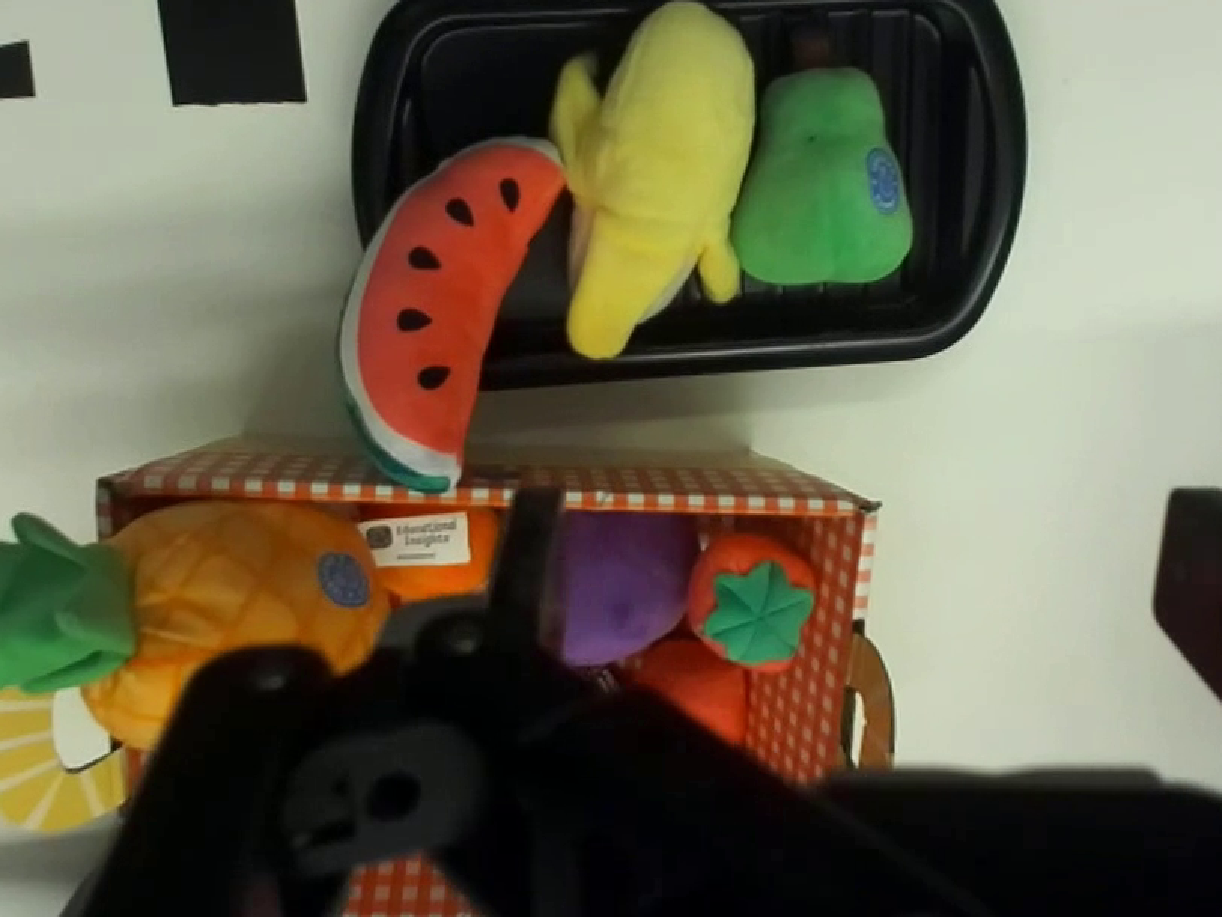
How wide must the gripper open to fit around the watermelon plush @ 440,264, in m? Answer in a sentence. The true width of the watermelon plush @ 440,264 is 0.047 m.
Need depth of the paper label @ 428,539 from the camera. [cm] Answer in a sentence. Relative to the camera, the paper label @ 428,539 sits at a depth of 41.1 cm.
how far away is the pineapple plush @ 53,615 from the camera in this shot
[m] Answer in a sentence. The camera sees the pineapple plush @ 53,615 at a depth of 0.301 m.
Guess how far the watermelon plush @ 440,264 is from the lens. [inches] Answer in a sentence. The distance between the lens and the watermelon plush @ 440,264 is 14.3 in.
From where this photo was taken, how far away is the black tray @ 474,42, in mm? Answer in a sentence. Measured from the camera, the black tray @ 474,42 is 409 mm away.
